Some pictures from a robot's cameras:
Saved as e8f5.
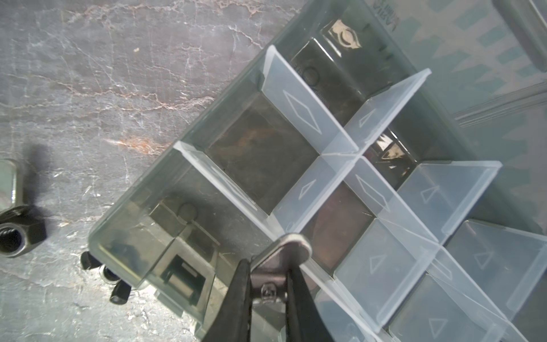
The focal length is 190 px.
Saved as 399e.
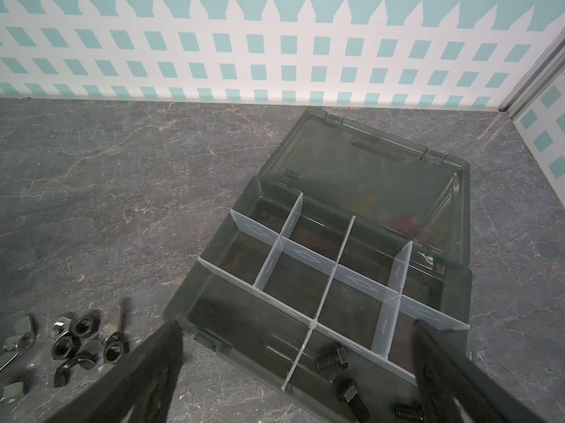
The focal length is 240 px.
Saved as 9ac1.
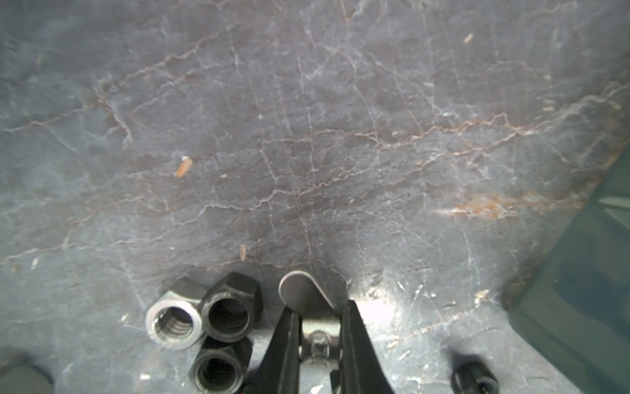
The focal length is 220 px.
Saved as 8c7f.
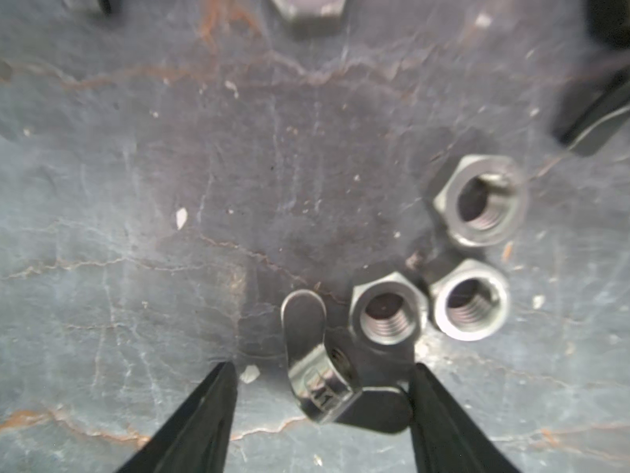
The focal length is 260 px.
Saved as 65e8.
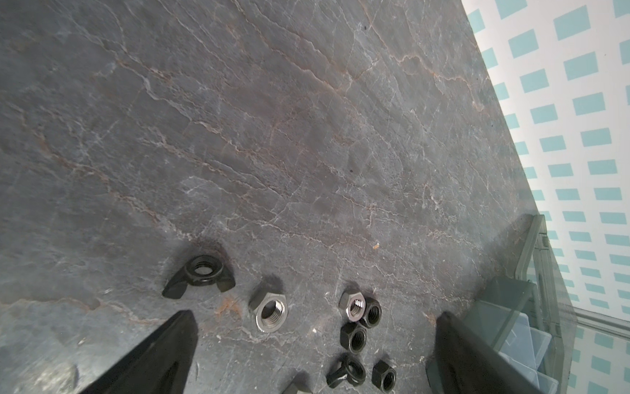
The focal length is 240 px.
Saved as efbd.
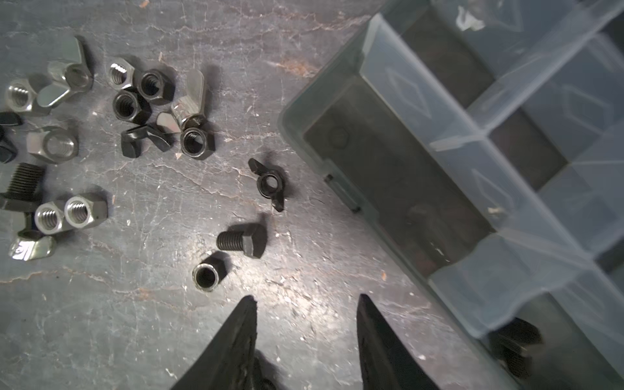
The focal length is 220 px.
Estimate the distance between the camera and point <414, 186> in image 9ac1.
about 92 mm
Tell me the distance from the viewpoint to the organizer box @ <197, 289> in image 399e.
about 305 mm
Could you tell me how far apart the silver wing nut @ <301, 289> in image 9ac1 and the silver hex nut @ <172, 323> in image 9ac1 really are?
about 54 mm
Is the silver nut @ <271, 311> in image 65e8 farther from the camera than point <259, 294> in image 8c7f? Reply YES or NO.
YES
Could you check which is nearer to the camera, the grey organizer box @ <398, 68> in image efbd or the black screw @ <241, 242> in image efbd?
the grey organizer box
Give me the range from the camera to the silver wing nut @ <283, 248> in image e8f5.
about 80 mm
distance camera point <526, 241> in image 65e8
about 406 mm
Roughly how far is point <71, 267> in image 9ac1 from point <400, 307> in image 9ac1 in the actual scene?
about 138 mm
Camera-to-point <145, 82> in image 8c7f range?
about 79 mm
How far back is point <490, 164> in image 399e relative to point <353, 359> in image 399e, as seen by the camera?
about 126 mm
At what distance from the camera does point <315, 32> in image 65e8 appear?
about 198 mm
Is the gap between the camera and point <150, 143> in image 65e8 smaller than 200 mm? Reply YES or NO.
YES
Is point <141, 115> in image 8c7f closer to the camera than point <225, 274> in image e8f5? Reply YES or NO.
YES
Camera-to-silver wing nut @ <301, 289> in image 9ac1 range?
about 93 mm
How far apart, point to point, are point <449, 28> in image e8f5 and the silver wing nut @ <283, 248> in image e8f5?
about 246 mm
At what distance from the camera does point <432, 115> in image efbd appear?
about 117 mm
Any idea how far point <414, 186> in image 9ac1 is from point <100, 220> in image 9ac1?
about 126 mm
